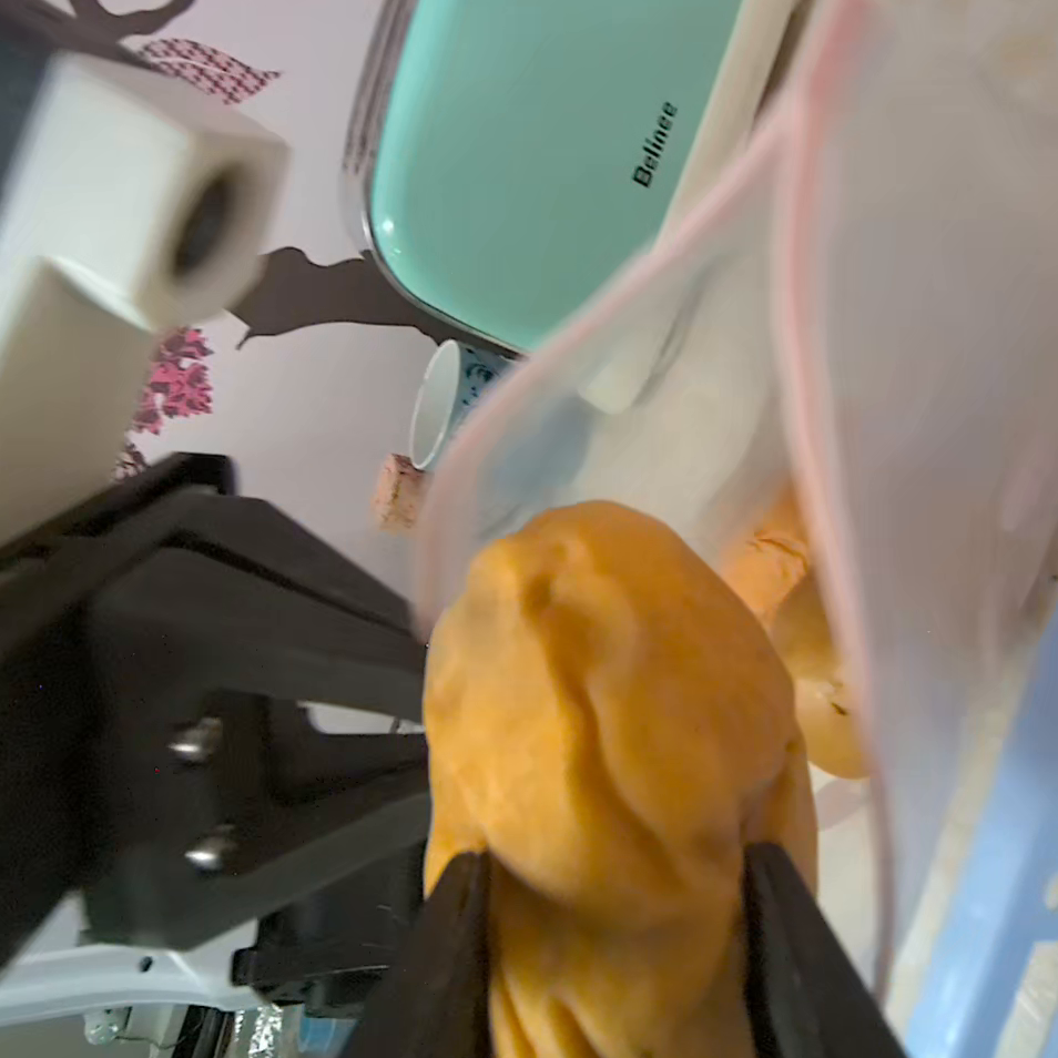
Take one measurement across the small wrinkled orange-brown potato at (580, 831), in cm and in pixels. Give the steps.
True size ~ 4.8 cm
Endpoints: (431, 833), (815, 830)
Apparent size = sqrt((815 - 431)**2 + (833 - 830)**2) = 384 px
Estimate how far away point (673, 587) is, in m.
0.095
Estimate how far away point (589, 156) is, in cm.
39.7
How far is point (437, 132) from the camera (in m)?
0.367
